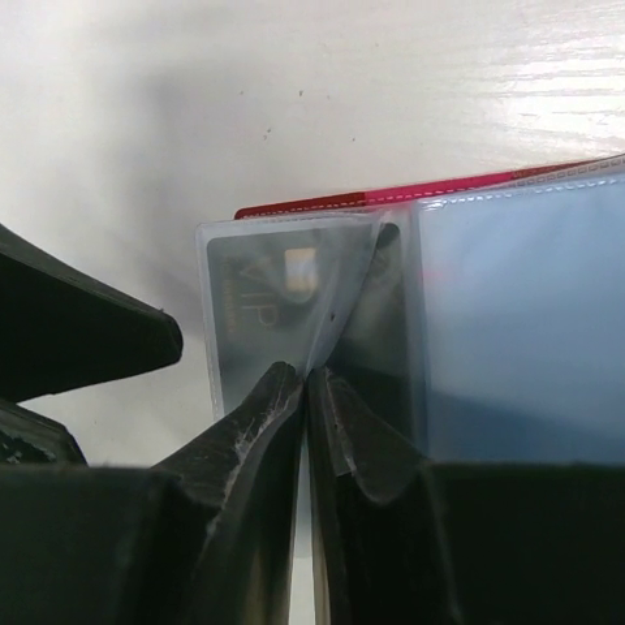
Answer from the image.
* **jaw tip to the card holder at x=564, y=266 distance:** 2.7 in
